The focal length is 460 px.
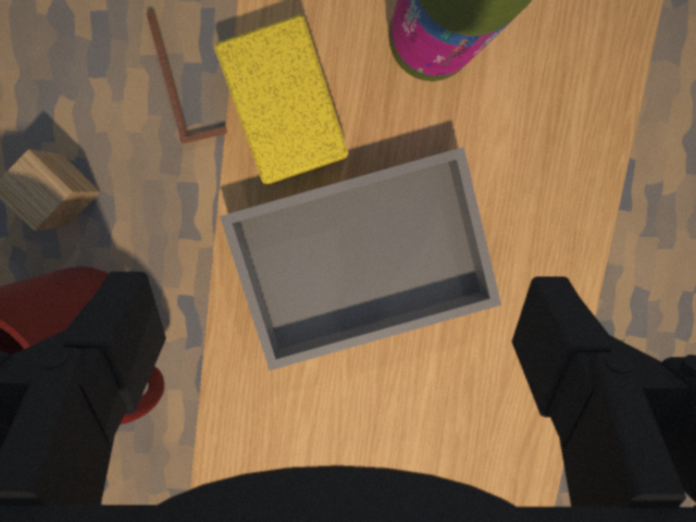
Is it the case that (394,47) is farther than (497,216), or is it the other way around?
(497,216)

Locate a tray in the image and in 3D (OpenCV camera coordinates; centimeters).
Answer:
(363, 259), at (1.1, -0.1, 32.8)

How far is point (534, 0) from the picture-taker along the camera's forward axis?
31.0 cm

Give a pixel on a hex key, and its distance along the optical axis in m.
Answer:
(172, 89), 0.306 m

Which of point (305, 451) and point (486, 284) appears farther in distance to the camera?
point (305, 451)

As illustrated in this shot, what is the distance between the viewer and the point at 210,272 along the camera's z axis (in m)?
0.330

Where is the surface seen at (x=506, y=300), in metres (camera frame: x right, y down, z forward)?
(0.116, 0.029, 0.339)

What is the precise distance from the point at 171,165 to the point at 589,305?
316 mm

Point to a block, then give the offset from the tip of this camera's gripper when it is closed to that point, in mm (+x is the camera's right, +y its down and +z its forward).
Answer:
[46, 189], offset (-183, -56, 167)

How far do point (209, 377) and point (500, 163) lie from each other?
0.259 meters

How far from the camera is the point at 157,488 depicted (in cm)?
35.2

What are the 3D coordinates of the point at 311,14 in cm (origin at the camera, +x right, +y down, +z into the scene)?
(-2.4, -16.3, 30.7)

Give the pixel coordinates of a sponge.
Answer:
(282, 99)

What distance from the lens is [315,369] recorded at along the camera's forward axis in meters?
0.341

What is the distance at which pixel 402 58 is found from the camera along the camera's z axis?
0.971 feet

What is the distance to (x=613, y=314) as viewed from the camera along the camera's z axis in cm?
34.5

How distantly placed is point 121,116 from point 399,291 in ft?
0.738

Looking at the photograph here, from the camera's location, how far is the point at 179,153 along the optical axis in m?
0.318

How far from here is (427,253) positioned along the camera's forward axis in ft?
1.080

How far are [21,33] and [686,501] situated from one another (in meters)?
0.594
